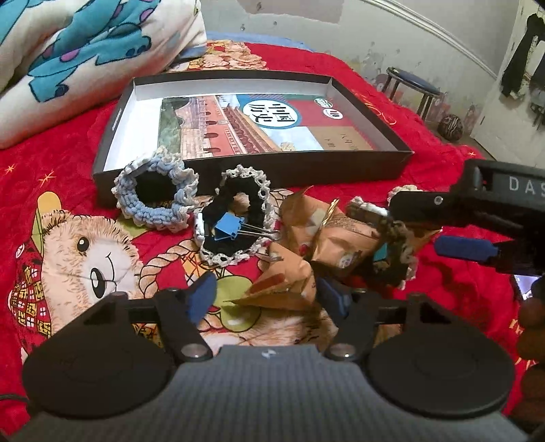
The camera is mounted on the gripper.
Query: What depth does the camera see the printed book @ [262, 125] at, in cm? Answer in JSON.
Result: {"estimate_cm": 29.5}
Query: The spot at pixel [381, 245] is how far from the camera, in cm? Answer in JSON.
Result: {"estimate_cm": 15.0}
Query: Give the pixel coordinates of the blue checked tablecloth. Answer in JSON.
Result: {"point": null}
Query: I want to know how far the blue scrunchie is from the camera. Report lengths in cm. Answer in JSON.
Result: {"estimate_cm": 19.3}
